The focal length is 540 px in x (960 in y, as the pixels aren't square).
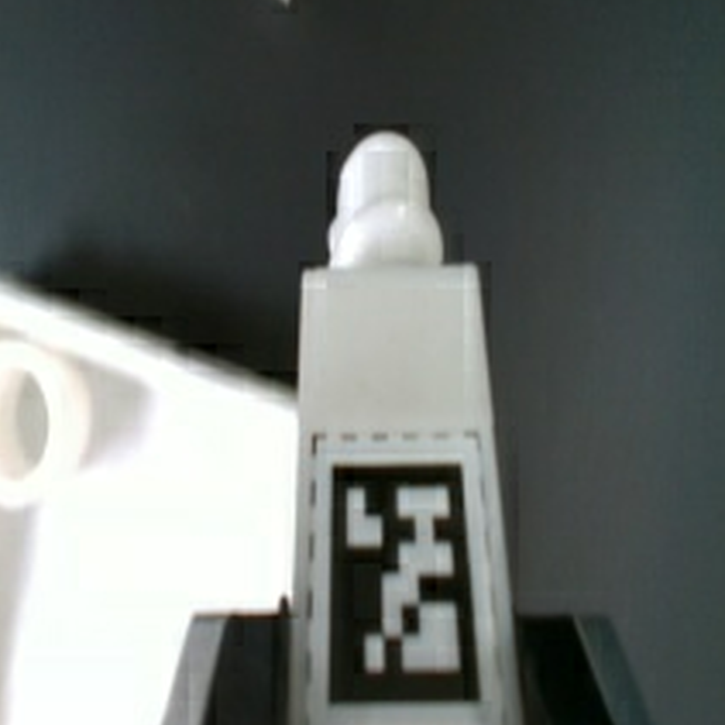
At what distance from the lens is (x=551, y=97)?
0.729 ft

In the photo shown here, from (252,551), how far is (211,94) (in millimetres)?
104

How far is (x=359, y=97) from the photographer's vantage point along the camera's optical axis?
21.8 cm

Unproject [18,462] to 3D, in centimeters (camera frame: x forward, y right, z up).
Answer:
(20.5, -13.0, -2.1)

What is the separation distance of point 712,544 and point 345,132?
0.182 m

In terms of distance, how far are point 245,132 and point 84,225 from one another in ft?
0.218

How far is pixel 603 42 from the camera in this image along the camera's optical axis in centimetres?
22.3

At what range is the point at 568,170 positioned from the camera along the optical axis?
22.3 cm

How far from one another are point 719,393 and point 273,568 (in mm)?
190

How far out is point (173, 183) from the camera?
215mm

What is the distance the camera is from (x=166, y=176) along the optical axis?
21.5cm

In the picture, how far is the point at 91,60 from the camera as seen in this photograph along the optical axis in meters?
0.213

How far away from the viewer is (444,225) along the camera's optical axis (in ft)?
0.725

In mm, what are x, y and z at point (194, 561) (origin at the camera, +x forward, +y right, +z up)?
(218, -68, -45)

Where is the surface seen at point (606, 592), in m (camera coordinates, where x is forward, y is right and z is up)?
(0.228, 0.102, -0.054)

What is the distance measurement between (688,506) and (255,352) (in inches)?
7.23

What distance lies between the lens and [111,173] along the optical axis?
0.701 feet

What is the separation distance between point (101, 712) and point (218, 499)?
66mm
